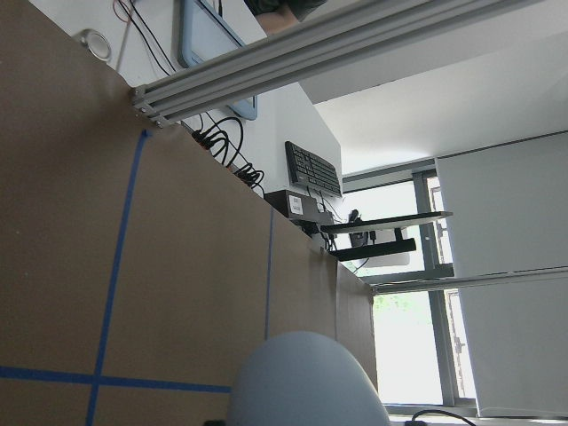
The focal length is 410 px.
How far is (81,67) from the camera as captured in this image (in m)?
0.534

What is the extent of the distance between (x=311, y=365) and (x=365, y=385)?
0.025 m

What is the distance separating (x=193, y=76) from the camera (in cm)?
56.5

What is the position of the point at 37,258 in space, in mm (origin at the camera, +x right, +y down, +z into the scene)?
(-266, 47, 443)

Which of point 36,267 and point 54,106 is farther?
point 54,106

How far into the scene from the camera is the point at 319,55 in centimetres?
50.9

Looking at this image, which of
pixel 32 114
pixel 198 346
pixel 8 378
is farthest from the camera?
pixel 198 346

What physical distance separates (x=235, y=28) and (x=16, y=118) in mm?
863

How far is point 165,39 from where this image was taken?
878 millimetres

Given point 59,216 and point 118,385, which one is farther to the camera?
point 118,385

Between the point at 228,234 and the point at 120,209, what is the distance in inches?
10.10

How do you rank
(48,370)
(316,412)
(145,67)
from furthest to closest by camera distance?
1. (145,67)
2. (48,370)
3. (316,412)

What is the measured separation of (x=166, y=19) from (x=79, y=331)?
697mm

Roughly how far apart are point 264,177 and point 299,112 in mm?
484

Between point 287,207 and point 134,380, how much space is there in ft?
2.175

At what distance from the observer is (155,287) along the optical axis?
0.590m

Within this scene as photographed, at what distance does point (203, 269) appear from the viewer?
69.8cm

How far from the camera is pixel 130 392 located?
523 millimetres

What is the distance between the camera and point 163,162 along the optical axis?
647 mm

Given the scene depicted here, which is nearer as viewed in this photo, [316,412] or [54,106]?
[316,412]

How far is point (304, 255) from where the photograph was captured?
108.5cm

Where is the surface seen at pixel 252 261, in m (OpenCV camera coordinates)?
(-0.064, 0.095, 0.842)

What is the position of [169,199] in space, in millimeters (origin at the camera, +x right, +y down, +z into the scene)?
(-180, -24, 645)
